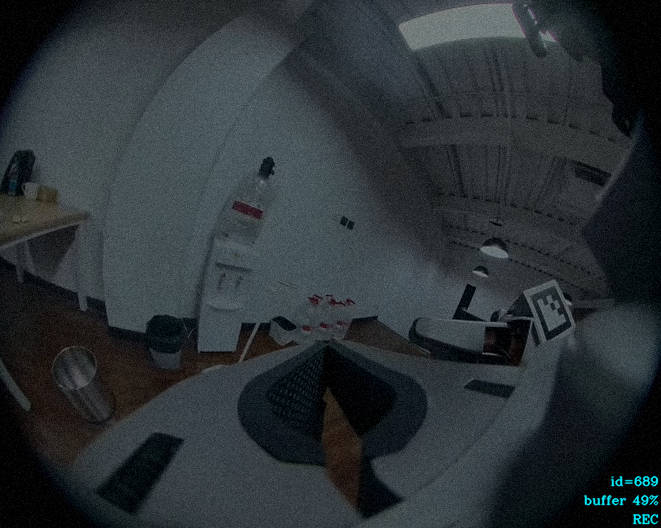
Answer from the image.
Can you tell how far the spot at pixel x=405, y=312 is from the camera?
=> ~13.6 ft
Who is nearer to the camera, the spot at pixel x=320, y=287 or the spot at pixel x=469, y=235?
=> the spot at pixel x=320, y=287
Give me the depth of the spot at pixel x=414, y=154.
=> ~6.9 ft
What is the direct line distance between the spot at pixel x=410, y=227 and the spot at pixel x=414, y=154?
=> ~4.3 ft
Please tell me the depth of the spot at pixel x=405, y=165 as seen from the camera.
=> ~6.6 ft
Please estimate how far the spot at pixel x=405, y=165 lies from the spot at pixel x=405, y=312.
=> ~12.6 ft
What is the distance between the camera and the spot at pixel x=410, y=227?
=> ~8.9 ft
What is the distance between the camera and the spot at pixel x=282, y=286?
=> ~4.9 ft
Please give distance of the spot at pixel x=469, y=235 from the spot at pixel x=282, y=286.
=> ~18.4 ft
